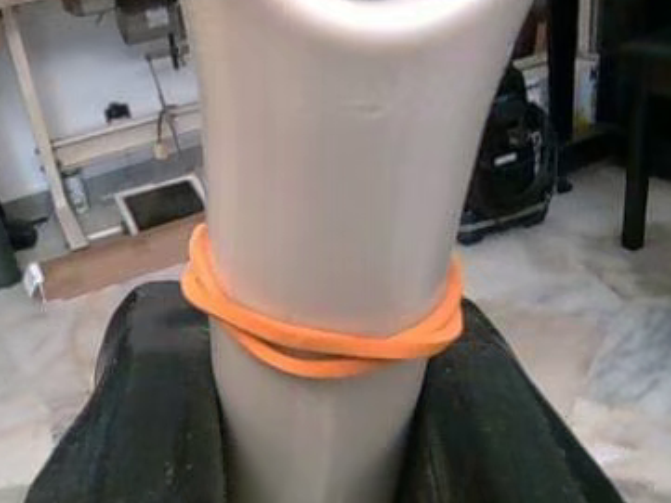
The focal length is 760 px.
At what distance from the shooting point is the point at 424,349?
0.214 ft

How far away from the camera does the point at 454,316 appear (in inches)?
2.68

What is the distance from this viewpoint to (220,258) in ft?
0.208

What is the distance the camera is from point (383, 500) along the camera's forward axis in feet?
0.265

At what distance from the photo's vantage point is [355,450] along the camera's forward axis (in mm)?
72

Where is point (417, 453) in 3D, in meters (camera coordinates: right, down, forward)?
(0.008, 0.021, 0.079)

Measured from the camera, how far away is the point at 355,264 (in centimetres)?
6.0

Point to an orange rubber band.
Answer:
[324, 340]

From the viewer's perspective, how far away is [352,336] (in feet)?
0.205

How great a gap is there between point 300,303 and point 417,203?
0.040 feet

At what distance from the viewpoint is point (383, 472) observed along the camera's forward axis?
0.077 meters

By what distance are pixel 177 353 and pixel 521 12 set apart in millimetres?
45

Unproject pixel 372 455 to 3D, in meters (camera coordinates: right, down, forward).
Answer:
(0.003, 0.020, 0.074)

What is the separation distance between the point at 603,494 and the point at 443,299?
2.4 centimetres
